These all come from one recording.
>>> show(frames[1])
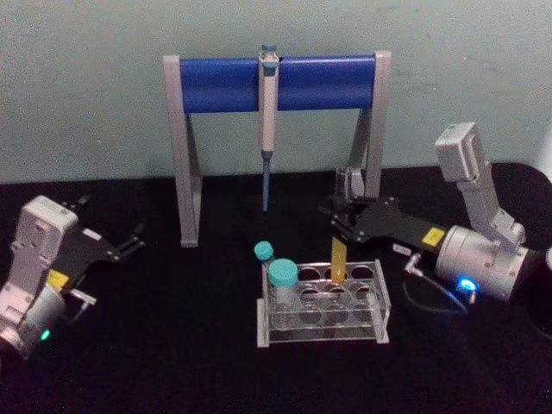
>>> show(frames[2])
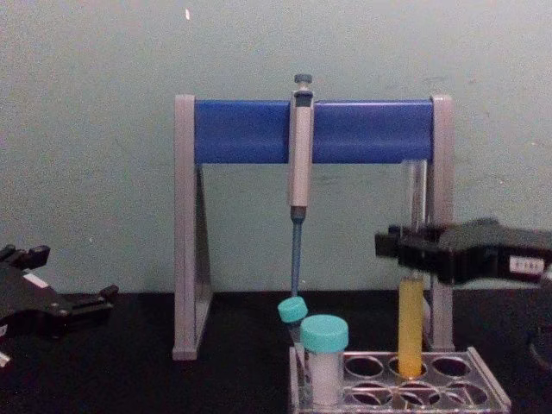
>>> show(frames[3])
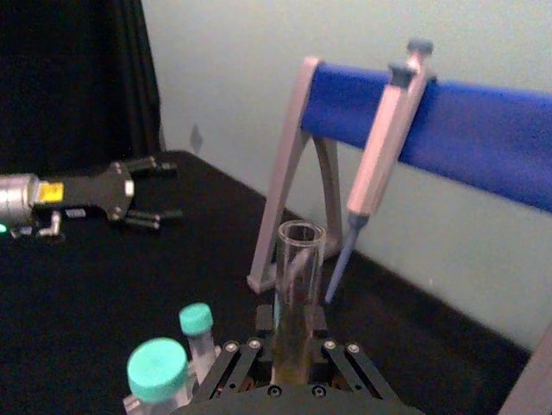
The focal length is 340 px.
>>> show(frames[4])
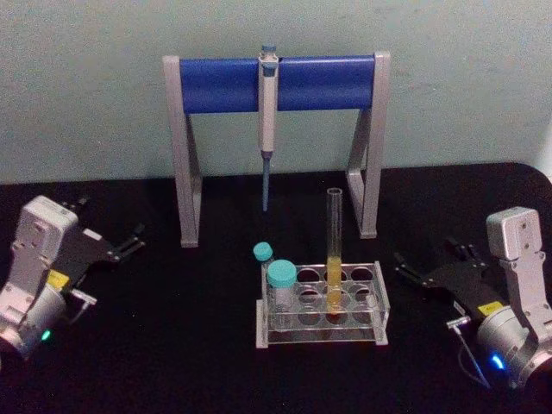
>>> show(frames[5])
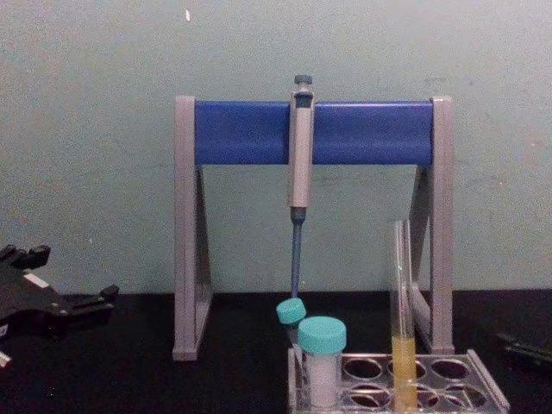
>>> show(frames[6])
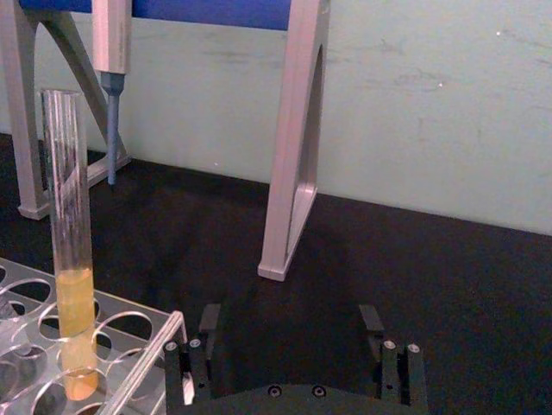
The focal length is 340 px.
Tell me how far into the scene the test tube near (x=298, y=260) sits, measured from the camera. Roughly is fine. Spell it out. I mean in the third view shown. One hundred sixteen millimetres.
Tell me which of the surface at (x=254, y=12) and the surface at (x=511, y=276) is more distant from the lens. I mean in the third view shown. The surface at (x=254, y=12).
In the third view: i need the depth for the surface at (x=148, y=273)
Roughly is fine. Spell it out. Four hundred fifty-nine millimetres.
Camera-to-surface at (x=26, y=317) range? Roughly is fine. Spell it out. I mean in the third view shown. Three hundred eighty-five millimetres.
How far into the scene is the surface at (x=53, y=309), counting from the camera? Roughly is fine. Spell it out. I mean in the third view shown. Three hundred ninety-six millimetres.
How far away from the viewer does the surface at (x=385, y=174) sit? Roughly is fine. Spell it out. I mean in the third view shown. Two hundred seventy millimetres.
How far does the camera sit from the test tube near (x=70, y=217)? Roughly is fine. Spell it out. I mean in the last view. One hundred sixty-four millimetres.
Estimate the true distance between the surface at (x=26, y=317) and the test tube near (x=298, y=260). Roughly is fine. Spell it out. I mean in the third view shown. Four hundred eleven millimetres.
